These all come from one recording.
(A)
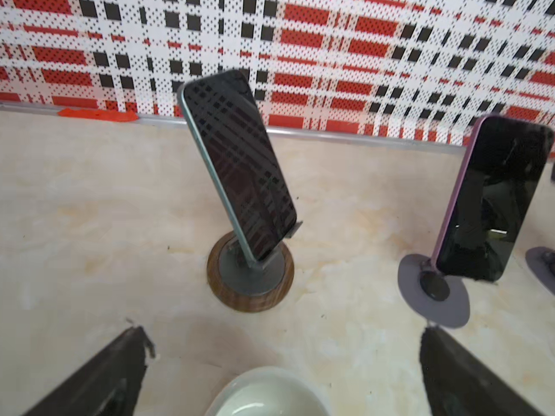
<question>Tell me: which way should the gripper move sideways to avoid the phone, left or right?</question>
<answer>left</answer>
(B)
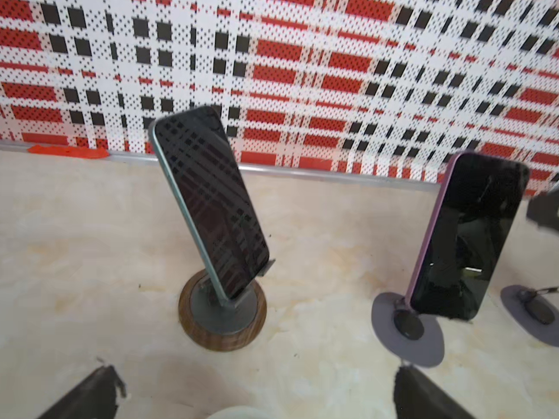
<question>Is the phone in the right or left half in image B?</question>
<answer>right</answer>
